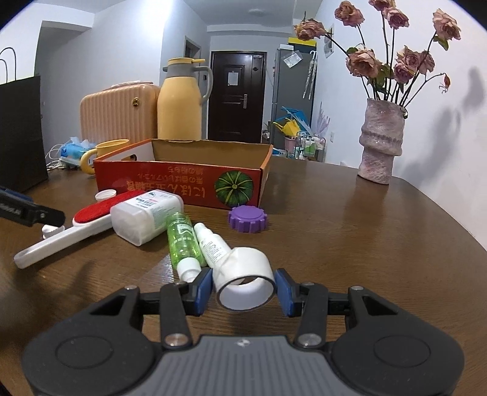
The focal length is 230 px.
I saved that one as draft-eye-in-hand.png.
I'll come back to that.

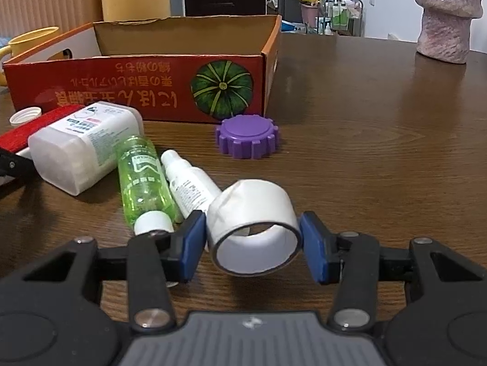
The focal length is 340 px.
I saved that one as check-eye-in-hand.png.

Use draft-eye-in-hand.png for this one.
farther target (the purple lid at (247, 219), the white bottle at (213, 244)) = purple lid
